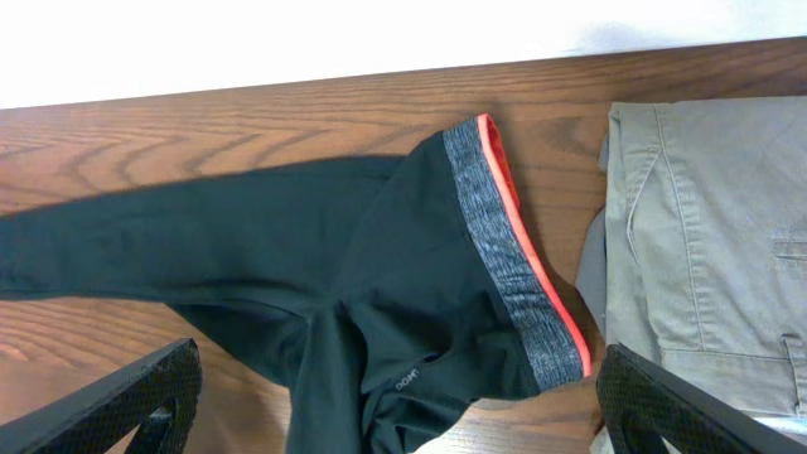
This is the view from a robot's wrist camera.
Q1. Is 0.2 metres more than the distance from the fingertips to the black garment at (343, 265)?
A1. No

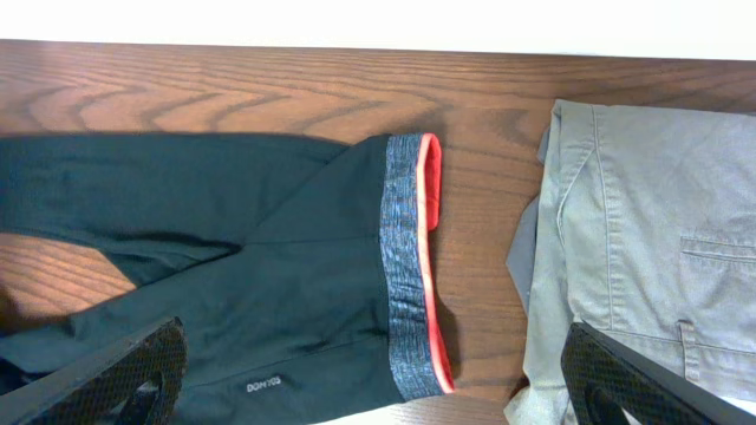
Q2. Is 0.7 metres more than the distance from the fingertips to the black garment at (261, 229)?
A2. Yes

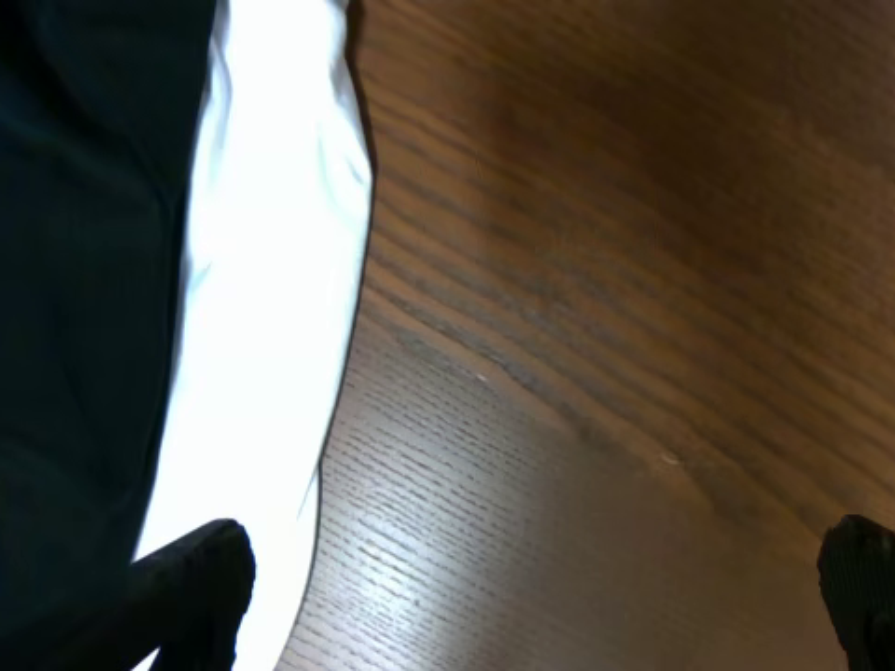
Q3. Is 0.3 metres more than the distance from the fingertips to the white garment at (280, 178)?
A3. Yes

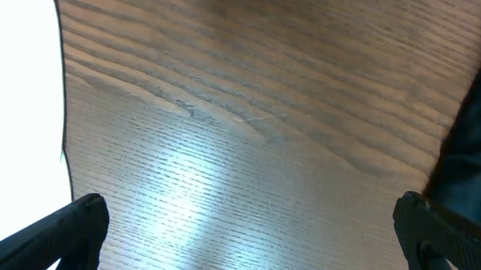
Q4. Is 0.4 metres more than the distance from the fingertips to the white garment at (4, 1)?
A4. Yes

